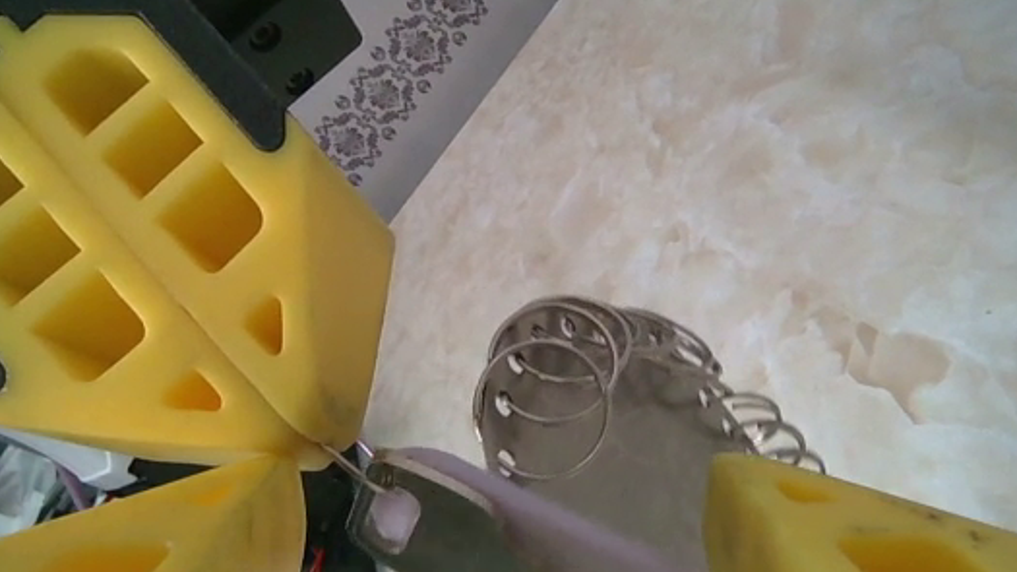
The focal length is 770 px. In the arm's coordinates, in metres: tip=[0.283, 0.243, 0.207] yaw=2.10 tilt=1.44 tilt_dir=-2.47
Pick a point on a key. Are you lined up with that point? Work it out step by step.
Key: pixel (539, 565)
Going straight down, the gripper lands at: (518, 498)
Error right in the picture ≈ -0.003 m
Error up in the picture ≈ -0.005 m
Picture right, in the arm's axes = (cos(yaw), sin(yaw)) = (cos(2.10), sin(2.10)) = (-0.505, 0.863)
Picture up, in the arm's axes = (-sin(yaw), cos(yaw)) = (-0.863, -0.505)
Move = error right × picture right + error up × picture up = -0.003 × (-0.505, 0.863) + (-0.005) × (-0.863, -0.505) = (0.006, 0.000) m
New position = tip + move = (0.283, 0.243) + (0.006, 0.000) = (0.289, 0.243) m
Length of the move = √(0.006² + 0.000²) = 0.006 m
Lined up (within 0.02 m)? 0.006 < 0.02, so yes
